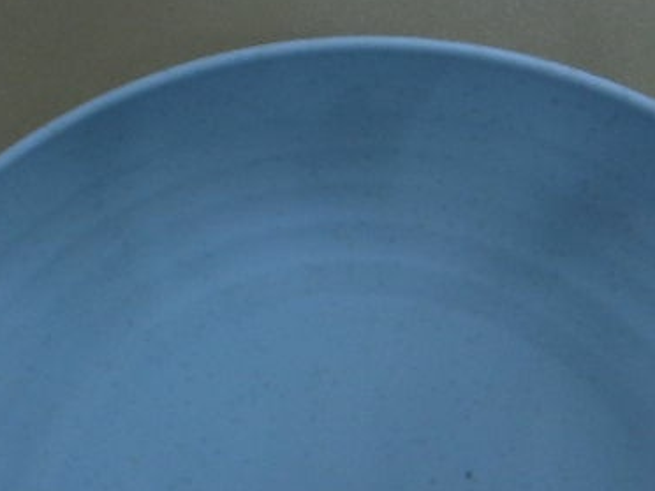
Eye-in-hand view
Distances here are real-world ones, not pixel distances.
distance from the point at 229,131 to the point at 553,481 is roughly 0.094 m
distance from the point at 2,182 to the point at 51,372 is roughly 0.041 m
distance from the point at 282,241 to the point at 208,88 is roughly 0.037 m
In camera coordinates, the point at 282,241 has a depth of 0.172 m.
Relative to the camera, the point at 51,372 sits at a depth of 0.164 m.
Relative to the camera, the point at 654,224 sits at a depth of 0.164 m.
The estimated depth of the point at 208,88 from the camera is 0.154 m.
